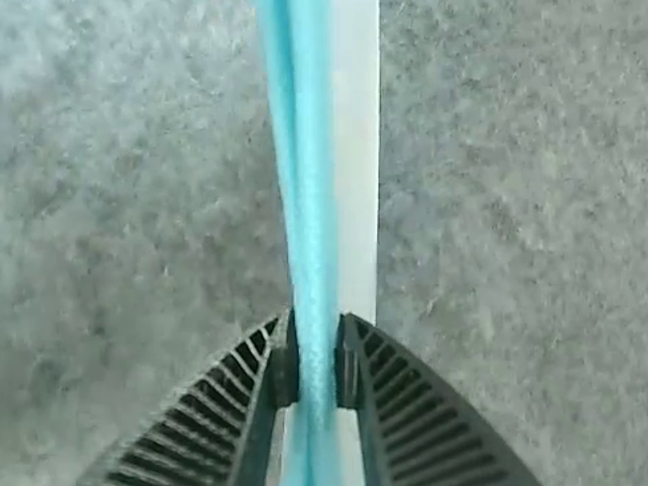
[INFO] the surface at <181, 85> depth (from camera): 23.1 centimetres
[INFO] camera-to-surface at <610, 55> distance: 25.2 centimetres
[INFO] the surface at <458, 304> distance from lens: 25.0 centimetres
[INFO] viewer distance to the surface at <562, 112>: 25.1 centimetres
